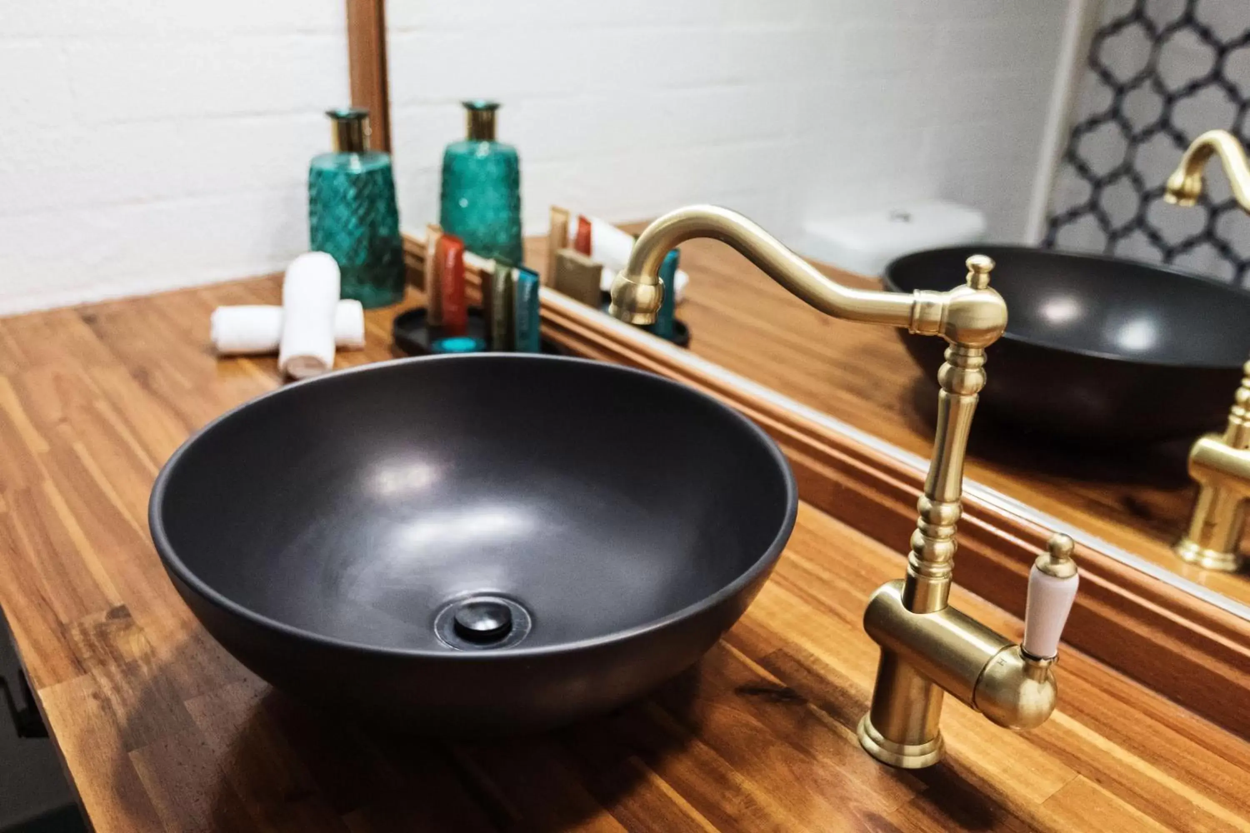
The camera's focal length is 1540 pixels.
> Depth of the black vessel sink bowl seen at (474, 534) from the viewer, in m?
1.068 m
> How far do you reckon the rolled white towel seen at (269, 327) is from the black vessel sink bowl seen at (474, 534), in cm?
38.8 cm
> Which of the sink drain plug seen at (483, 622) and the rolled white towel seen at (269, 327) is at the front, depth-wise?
the sink drain plug
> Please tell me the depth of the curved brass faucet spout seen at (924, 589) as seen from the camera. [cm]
86.7 cm
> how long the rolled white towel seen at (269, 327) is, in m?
0.134 m
